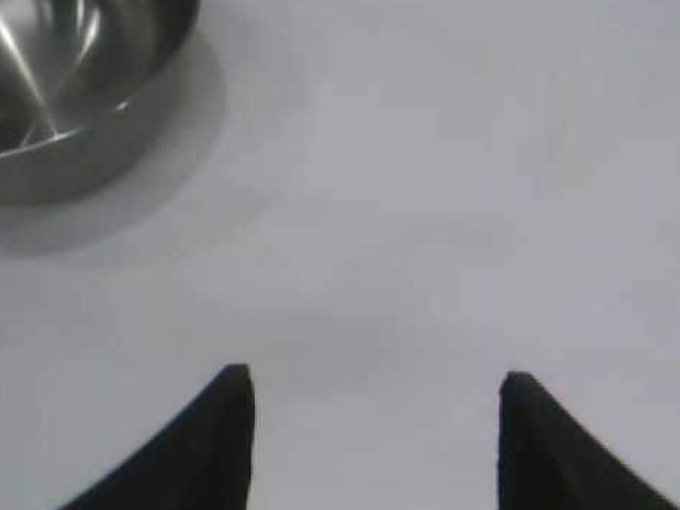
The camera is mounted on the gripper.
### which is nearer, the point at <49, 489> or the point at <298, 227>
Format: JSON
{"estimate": "point at <49, 489>"}

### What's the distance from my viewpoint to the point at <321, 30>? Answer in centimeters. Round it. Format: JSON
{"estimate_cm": 42}

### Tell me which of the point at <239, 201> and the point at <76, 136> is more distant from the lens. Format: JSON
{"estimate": "point at <239, 201>"}

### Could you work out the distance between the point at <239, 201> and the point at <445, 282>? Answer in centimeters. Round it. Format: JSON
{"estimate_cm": 11}

